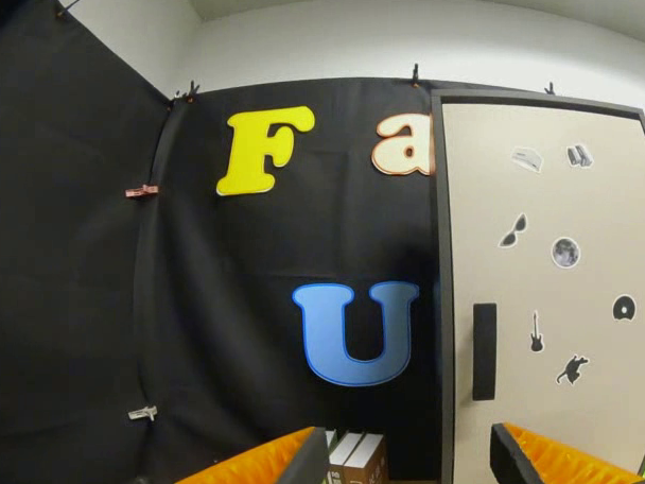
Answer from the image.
Query: Is the spot at pixel (188,48) more remote from the camera than the black vertical bar handle at (484,351)?
a) Yes b) No
Result: a
Query: From the camera's viewpoint, is the spot at pixel (150,242) closer in than the spot at pixel (332,457)?
a) Yes b) No
Result: b
Query: I'm trying to figure out if the spot at pixel (401,364) or the spot at pixel (634,452) is closer to the camera. Which?
a) the spot at pixel (634,452) b) the spot at pixel (401,364)
Result: a
Query: depth of the spot at pixel (534,460)
a) 8.2 centimeters b) 12.3 centimeters
Result: a
Query: Looking at this photo, what's the depth of the spot at pixel (269,152)?
a) 98.8 centimeters b) 215.6 centimeters
Result: a
